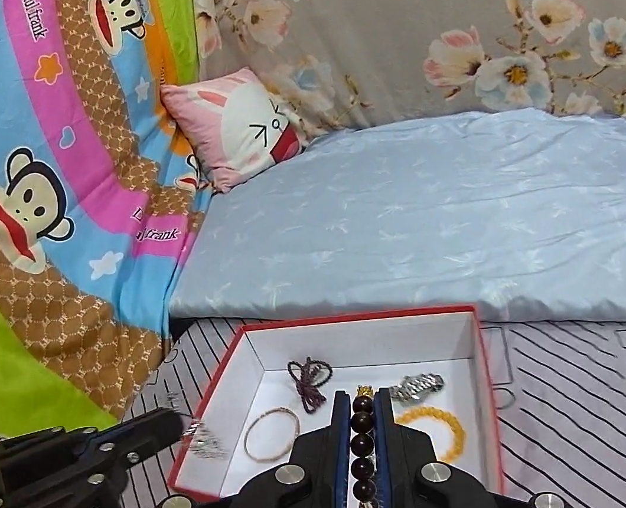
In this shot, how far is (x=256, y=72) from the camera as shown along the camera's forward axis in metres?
1.07

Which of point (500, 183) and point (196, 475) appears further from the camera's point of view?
point (500, 183)

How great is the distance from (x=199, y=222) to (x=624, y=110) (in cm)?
116.6

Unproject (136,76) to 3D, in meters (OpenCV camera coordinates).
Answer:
(-0.415, -0.421, 0.708)

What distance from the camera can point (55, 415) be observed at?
0.34 meters

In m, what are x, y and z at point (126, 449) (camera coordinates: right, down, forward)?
(-0.087, 0.082, 0.131)

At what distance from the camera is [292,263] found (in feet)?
1.64

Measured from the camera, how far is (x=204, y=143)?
0.91 meters

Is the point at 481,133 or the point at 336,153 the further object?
the point at 336,153

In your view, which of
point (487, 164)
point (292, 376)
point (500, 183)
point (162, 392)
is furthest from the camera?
point (487, 164)

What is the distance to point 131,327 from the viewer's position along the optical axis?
50.3cm

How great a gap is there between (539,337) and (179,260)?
21.30 inches

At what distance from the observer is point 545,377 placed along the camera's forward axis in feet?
0.86

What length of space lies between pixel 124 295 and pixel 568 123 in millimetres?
1098

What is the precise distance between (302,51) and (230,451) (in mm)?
1047

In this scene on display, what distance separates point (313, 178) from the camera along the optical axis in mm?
815

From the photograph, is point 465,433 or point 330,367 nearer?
point 465,433

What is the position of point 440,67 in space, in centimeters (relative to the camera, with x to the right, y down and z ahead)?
(33.2, -54.0, 89.4)

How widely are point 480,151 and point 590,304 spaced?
552 millimetres

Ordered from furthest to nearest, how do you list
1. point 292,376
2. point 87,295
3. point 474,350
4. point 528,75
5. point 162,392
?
point 528,75, point 87,295, point 162,392, point 292,376, point 474,350

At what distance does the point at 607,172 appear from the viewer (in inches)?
21.32

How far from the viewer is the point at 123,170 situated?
69.6 cm

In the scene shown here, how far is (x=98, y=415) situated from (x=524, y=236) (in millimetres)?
617
